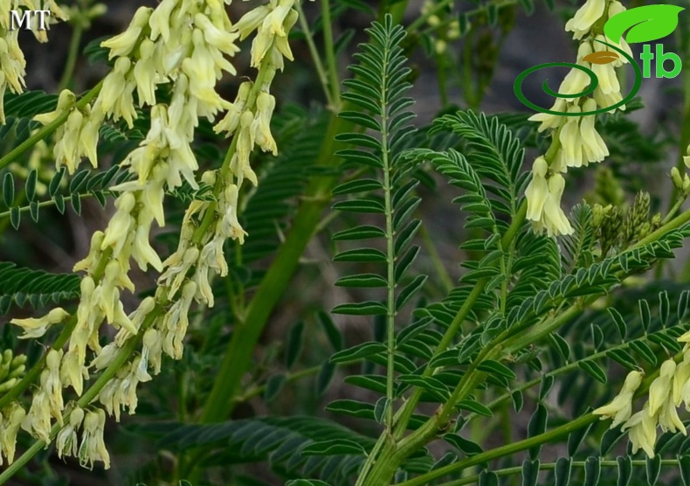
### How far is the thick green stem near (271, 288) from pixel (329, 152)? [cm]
5.1 cm

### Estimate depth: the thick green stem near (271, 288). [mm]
523 mm

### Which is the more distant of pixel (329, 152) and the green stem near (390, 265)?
Pixel (329, 152)

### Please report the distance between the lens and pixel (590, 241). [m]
0.380 m

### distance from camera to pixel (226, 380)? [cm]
51.7 cm

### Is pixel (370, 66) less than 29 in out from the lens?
Yep

